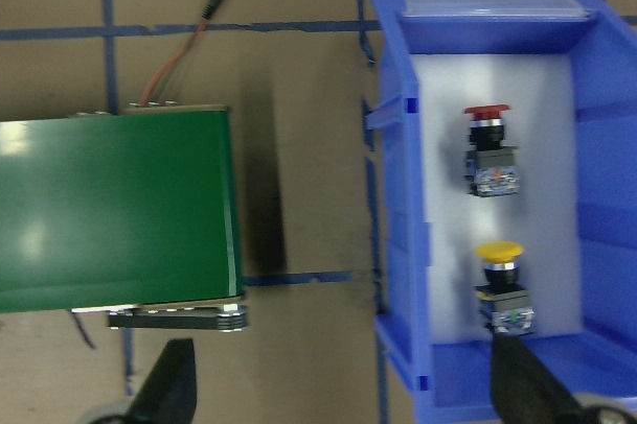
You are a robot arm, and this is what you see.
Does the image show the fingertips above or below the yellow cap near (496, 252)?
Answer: below
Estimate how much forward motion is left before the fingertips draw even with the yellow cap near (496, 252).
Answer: 25.1cm
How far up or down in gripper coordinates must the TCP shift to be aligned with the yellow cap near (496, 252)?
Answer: down: 3.3cm
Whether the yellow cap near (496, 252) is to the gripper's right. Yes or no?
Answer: yes
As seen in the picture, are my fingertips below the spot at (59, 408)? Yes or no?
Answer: no
